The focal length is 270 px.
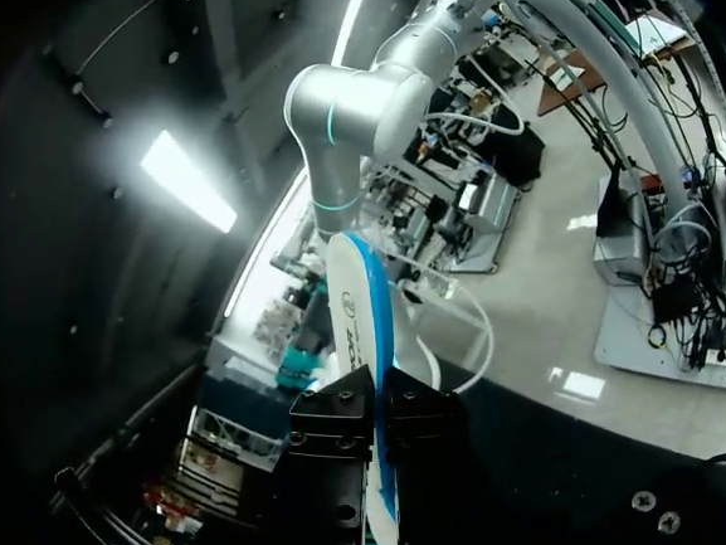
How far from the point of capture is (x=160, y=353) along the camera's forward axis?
3145 millimetres

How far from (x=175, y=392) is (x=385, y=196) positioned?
4.678 metres

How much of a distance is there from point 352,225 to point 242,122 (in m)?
3.085

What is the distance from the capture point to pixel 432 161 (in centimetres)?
244.4

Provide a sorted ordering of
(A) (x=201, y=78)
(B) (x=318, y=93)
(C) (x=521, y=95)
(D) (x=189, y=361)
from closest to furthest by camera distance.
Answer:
(B) (x=318, y=93)
(A) (x=201, y=78)
(C) (x=521, y=95)
(D) (x=189, y=361)

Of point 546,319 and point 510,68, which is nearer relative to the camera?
point 546,319

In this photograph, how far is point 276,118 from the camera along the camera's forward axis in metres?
3.266

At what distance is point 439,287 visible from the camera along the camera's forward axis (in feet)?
7.725

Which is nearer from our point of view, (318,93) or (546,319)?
(318,93)

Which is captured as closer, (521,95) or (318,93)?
(318,93)

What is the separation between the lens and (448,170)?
224.1cm

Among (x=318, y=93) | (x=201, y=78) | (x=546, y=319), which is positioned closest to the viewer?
(x=318, y=93)

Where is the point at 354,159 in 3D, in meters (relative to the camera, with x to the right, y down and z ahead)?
(-0.016, -0.185, 0.409)

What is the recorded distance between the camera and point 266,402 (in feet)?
5.400

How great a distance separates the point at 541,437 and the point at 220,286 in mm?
4888

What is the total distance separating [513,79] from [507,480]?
176.29 inches

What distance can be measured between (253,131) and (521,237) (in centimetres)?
332.1

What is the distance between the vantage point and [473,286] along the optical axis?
74.35 inches

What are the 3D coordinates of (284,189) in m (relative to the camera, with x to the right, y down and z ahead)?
(-1.417, -1.492, 4.502)

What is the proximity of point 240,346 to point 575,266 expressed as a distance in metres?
4.673

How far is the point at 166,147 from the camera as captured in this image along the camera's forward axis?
126.7 cm

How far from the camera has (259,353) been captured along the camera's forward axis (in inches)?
165.20

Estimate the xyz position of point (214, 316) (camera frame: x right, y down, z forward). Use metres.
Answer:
(-2.828, 0.826, 4.449)
